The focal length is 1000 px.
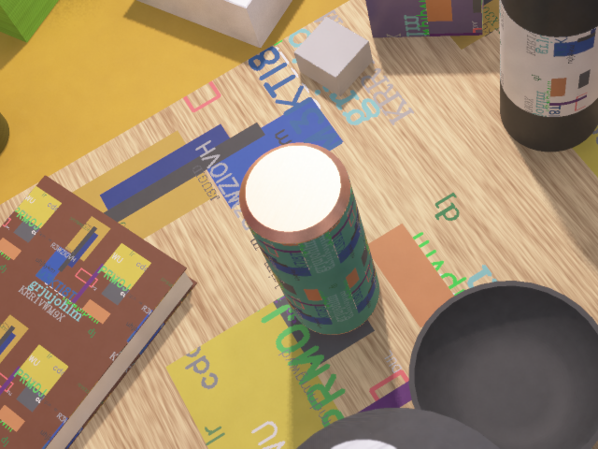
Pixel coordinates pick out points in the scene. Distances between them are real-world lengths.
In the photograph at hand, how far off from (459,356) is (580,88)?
16.0cm

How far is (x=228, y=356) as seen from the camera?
0.58 meters

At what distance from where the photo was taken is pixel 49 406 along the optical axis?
21.95 inches

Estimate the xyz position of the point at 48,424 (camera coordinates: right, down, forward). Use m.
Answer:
(-0.139, 0.111, 0.553)

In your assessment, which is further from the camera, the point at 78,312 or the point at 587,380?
the point at 78,312

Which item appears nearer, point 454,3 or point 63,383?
point 63,383

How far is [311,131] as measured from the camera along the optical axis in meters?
0.63

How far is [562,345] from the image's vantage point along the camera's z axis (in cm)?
53.6

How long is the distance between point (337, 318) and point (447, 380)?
0.07 m

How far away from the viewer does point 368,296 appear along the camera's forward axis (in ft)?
1.79

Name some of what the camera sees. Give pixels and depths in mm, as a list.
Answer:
- bowl [516,367]: 539 mm
- block [334,56]: 627 mm
- can [311,236]: 453 mm

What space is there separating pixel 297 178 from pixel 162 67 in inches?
9.69

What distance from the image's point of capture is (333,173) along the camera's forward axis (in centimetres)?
46.2

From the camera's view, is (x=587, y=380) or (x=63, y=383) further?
(x=63, y=383)

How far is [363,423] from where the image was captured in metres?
0.29

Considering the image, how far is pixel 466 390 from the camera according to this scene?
53.9 cm

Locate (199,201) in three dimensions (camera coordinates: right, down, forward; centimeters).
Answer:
(-6.2, -1.4, 62.5)

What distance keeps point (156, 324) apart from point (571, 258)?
0.24m
